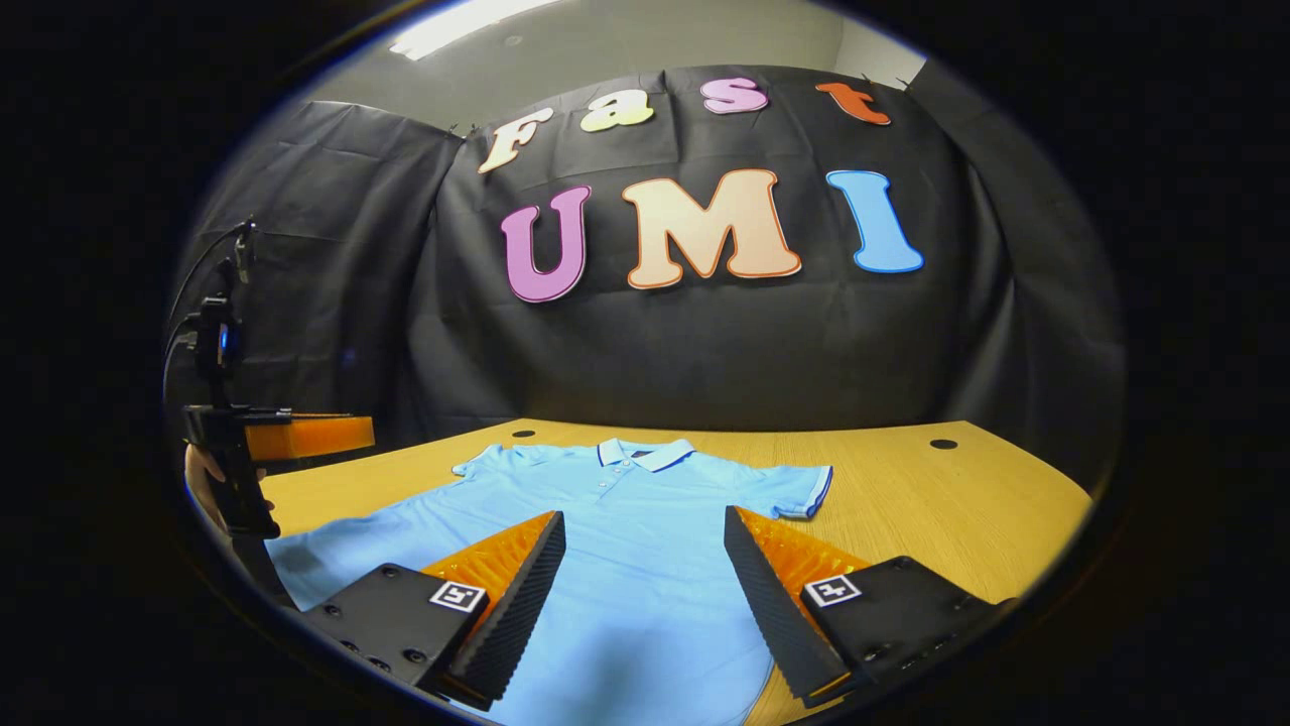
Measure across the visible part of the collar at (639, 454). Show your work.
True span: about 13.8 cm
Edges: (598, 454), (686, 455)
Span in the image = sqrt((686 - 598)^2 + (455 - 454)^2) = 88 px
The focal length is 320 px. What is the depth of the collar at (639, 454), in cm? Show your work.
Distance = focal length * true span / span in the image = 320 * 13.8 / 88 = 50.2 cm
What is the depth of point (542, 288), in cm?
72.5
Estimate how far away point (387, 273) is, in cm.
70.9
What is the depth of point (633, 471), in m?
0.44
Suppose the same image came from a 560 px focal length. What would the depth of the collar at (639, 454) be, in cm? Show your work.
Distance = focal length * true span / span in the image = 560 * 13.8 / 88 = 87.8 cm
